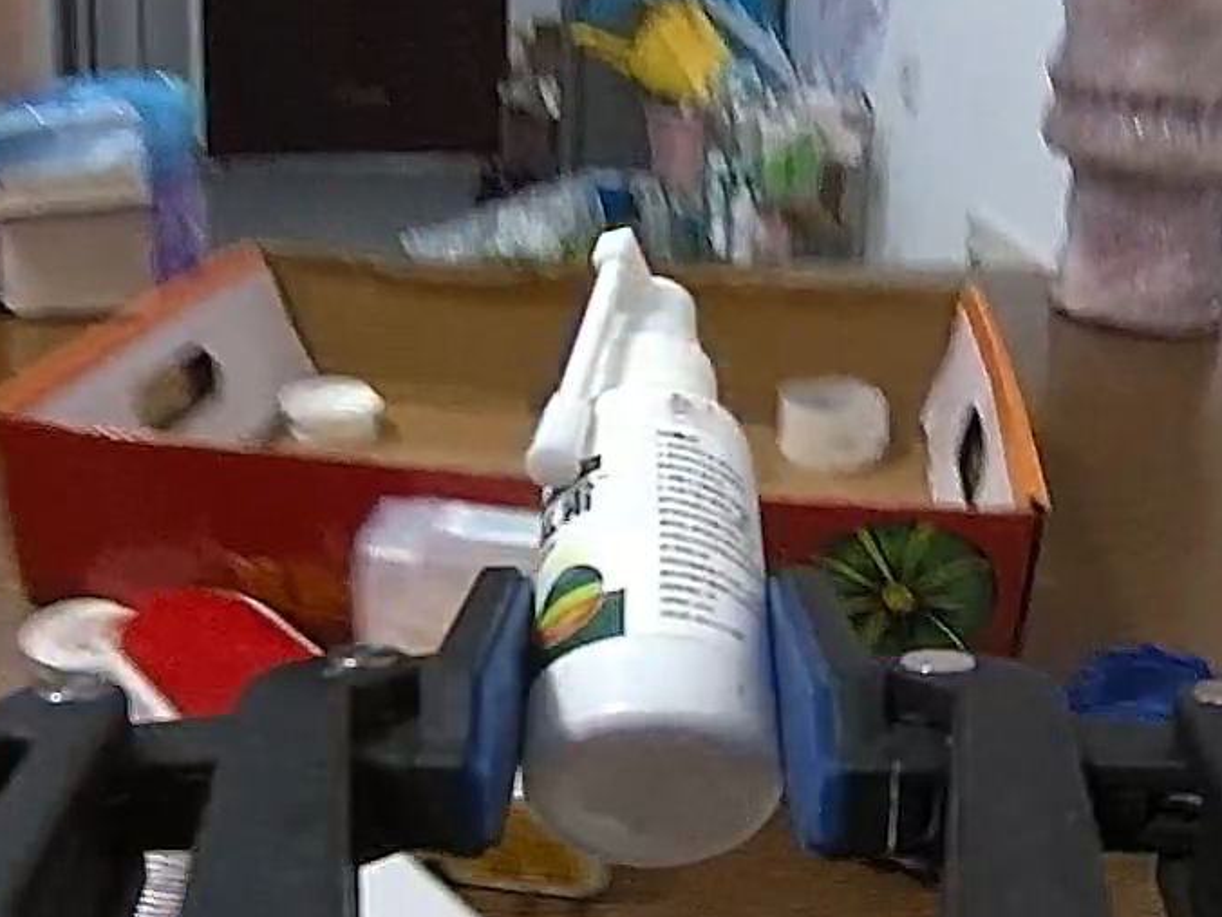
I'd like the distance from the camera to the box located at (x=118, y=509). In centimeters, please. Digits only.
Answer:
39.9
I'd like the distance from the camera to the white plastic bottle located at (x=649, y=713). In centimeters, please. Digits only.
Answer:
11.7
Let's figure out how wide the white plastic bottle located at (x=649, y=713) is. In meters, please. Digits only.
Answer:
0.024
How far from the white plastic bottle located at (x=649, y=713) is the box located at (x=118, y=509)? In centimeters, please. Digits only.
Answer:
33.0
